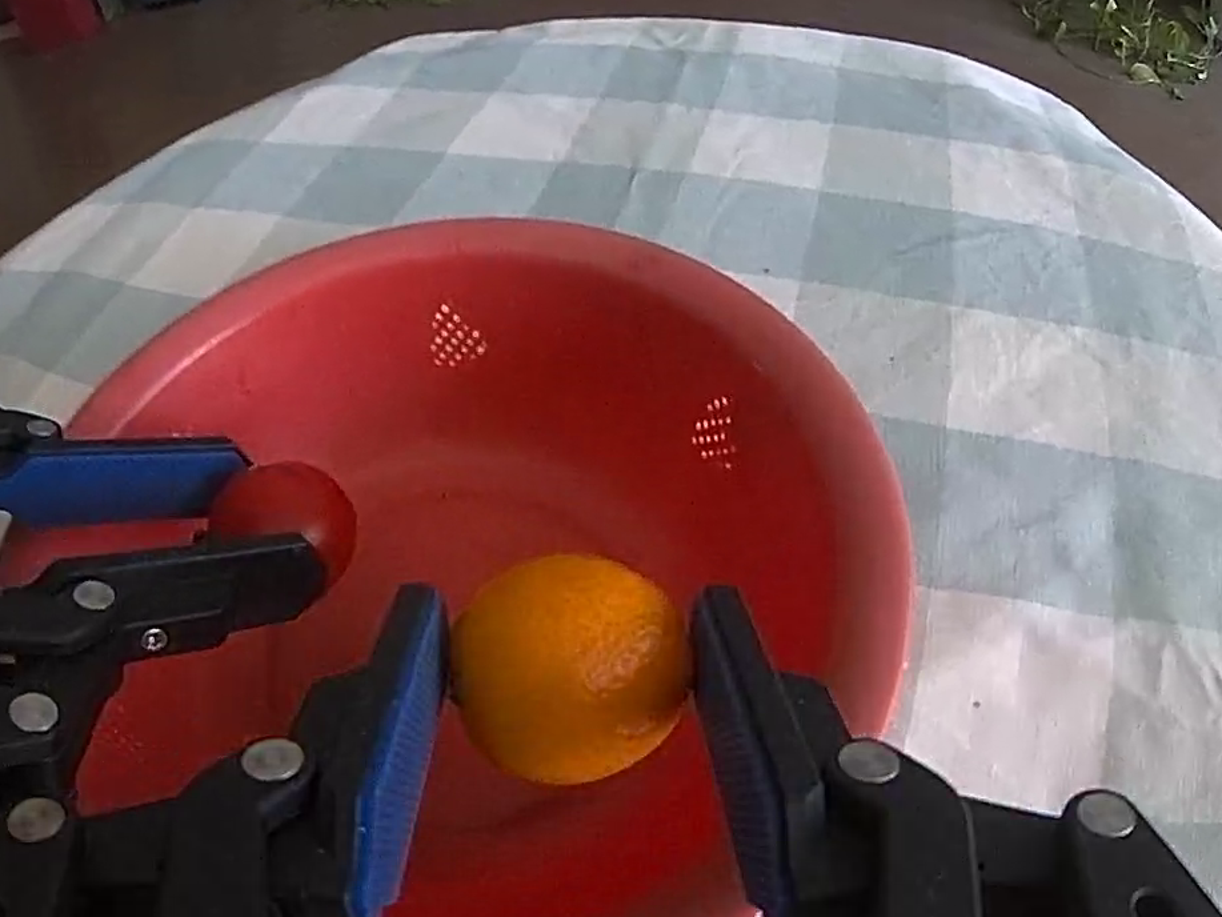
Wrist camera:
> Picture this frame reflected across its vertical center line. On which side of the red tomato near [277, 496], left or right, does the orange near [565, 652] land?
left
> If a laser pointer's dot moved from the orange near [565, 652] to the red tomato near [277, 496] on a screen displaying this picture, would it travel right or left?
left
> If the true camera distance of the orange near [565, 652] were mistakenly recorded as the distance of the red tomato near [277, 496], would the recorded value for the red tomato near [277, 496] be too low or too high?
too low
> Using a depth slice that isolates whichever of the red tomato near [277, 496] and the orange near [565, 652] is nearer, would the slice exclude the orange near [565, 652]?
no
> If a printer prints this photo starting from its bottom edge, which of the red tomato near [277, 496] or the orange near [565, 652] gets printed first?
the orange
